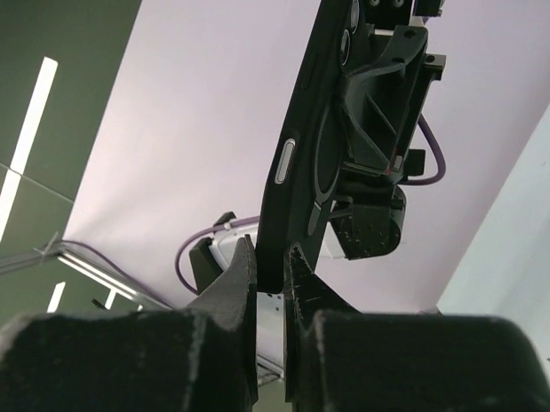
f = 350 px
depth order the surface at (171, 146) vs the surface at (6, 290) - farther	the surface at (6, 290)
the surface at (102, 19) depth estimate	111.0 cm
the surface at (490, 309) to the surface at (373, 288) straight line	29.3 cm
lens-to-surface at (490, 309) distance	53.7 cm
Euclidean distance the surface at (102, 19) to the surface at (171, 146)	58.5 cm
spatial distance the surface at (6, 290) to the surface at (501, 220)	151.2 cm
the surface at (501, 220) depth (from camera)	62.9 cm
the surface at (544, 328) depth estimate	41.0 cm
